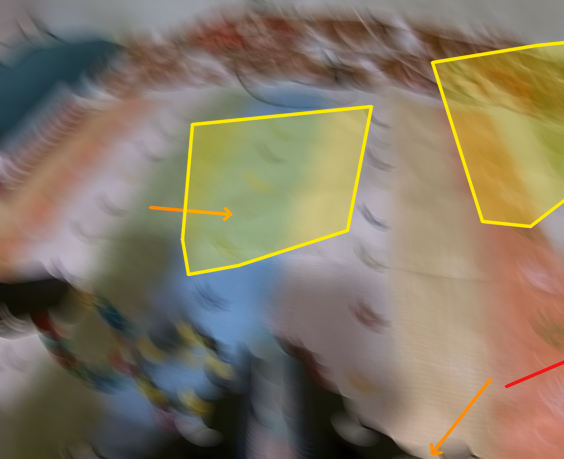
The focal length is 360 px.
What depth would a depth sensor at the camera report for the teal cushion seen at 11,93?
The camera is 61.0 cm from the teal cushion seen at 11,93.
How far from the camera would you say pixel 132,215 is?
It's about 40.7 cm away.
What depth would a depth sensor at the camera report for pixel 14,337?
That's 28.5 cm.
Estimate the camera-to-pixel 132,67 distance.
Somewhere near 78.1 cm.
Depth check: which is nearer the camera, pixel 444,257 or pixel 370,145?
The closer one is pixel 444,257.
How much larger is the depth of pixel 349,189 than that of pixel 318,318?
I'd say 10.9 cm.
